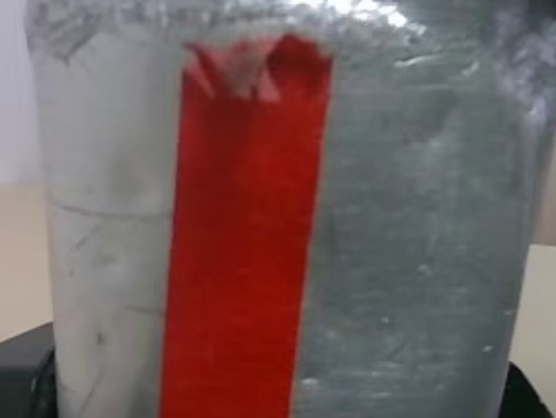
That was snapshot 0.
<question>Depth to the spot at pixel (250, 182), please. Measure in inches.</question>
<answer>2.2</answer>
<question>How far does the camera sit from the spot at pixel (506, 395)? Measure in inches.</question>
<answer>3.0</answer>
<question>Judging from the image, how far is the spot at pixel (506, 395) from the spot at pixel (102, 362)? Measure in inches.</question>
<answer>1.6</answer>
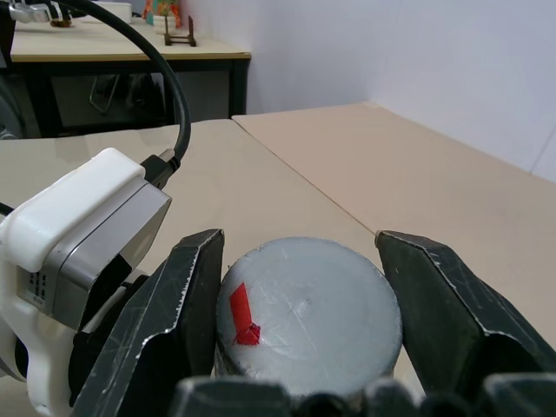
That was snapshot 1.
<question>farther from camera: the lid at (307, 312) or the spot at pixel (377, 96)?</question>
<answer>spot at pixel (377, 96)</answer>
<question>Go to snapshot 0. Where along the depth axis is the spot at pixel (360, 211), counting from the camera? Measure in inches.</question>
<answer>2.2</answer>
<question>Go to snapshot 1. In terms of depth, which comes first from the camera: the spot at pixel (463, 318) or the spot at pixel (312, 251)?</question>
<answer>spot at pixel (463, 318)</answer>
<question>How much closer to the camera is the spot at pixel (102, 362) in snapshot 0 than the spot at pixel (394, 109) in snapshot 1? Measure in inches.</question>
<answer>29.8</answer>
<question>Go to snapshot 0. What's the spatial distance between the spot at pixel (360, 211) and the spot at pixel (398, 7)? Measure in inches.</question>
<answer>0.6</answer>
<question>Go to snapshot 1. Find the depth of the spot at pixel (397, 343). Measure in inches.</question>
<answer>2.9</answer>
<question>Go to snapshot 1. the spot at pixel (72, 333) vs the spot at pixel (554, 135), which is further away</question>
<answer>spot at pixel (554, 135)</answer>
